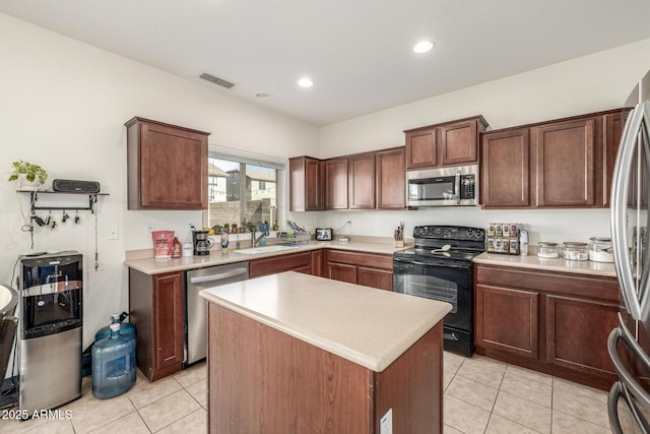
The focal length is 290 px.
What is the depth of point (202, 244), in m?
3.086
